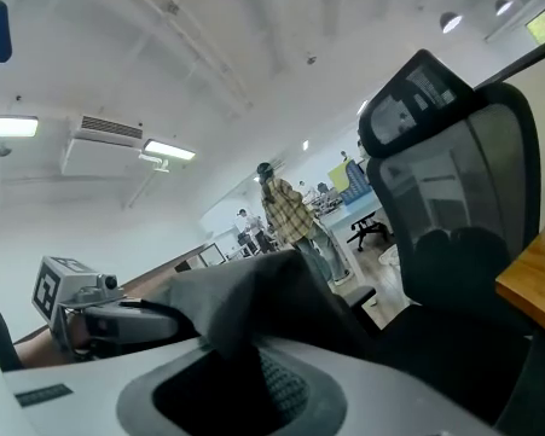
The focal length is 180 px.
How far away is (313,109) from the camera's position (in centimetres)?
367.5

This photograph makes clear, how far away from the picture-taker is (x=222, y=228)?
4724mm

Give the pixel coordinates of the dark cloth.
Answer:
(254,289)

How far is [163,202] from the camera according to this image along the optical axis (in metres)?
3.852

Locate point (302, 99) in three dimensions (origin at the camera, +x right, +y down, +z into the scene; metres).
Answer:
(0.691, -2.493, 3.603)

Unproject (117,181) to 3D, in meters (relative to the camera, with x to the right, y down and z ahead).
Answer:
(-2.719, -0.737, 2.563)

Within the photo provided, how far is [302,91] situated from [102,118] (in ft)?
11.844

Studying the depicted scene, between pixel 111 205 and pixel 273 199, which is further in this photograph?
pixel 111 205

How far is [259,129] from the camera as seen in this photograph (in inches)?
151.86

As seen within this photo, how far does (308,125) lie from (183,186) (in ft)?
10.831

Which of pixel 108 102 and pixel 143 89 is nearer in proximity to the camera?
pixel 108 102

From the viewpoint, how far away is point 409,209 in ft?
1.770

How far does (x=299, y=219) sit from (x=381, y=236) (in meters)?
1.331

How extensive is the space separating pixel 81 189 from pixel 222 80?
9.602 ft

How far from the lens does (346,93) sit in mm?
3536

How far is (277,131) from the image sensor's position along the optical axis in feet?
12.654

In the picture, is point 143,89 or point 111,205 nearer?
point 143,89

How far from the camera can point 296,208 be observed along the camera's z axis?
195.2cm
